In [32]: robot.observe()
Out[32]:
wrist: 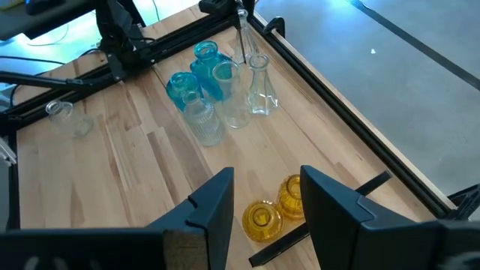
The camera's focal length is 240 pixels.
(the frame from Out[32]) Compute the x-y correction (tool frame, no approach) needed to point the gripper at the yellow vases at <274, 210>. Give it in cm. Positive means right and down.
(3.0, 16.3)
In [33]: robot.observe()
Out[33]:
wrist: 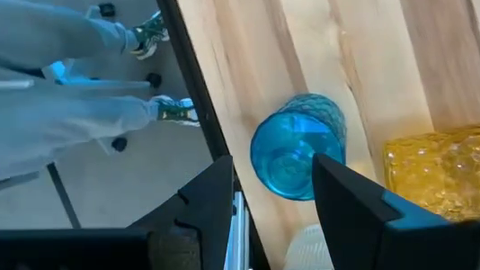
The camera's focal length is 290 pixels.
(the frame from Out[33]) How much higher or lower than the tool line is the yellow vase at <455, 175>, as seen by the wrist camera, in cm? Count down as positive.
4.4
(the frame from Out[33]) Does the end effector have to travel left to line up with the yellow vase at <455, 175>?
No
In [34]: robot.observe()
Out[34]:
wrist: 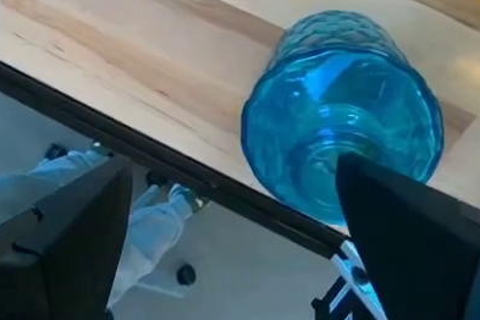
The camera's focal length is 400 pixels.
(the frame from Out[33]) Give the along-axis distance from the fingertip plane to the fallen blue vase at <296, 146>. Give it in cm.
5.8
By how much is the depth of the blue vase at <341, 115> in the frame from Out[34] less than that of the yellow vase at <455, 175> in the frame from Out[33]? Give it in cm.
7.0
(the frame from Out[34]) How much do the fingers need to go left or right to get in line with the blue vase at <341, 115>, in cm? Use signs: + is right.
3.0
